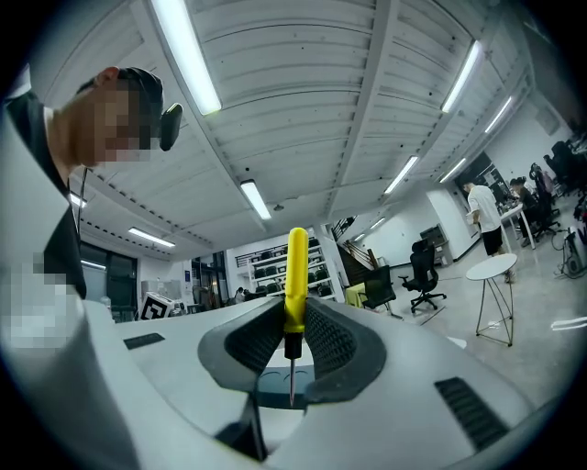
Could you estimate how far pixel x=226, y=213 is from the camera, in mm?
2970 millimetres
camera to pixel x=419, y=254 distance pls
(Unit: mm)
1740 millimetres
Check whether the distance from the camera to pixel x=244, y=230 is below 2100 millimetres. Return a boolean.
false
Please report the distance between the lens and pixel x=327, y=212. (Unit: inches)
160.1 inches
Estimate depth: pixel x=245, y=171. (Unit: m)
2.062 metres
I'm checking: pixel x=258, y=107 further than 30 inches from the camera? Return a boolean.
true
